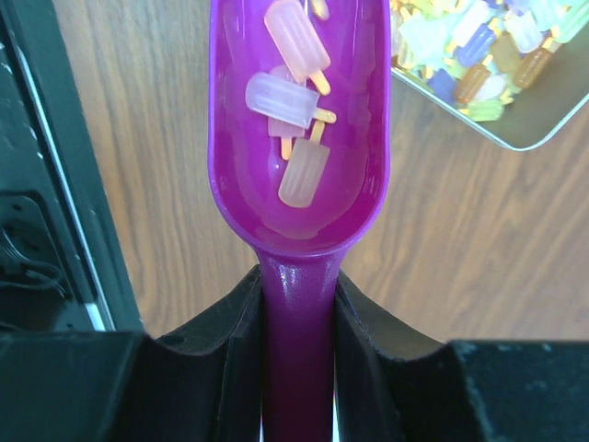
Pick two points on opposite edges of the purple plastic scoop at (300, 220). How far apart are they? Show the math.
True size ≈ 4.6 cm
Edge pixels: (226, 220), (373, 221)
Apparent size = √((373 − 226)² + (221 − 220)²) = 147 px
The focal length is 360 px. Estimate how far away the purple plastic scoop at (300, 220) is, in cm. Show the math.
Depth = focal length × true size / apparent size = 360 × 4.6 / 147 = 11.3 cm
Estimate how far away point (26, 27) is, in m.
0.222
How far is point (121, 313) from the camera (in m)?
0.372
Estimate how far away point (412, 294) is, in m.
0.408
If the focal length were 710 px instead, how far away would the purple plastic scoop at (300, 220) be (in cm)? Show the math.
Depth = focal length × true size / apparent size = 710 × 4.6 / 147 = 22.2 cm
